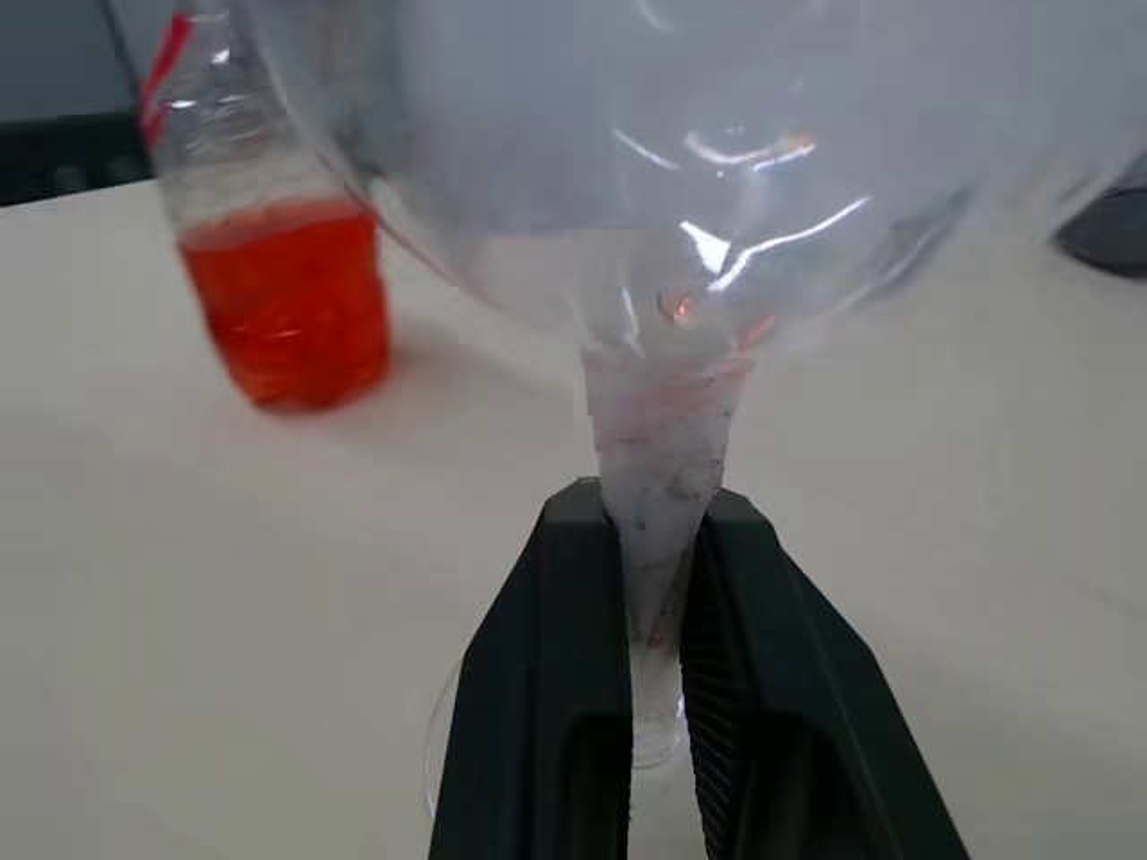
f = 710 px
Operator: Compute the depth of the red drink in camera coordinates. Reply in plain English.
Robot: About 24.5 cm.
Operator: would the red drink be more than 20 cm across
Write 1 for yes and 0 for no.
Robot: 0
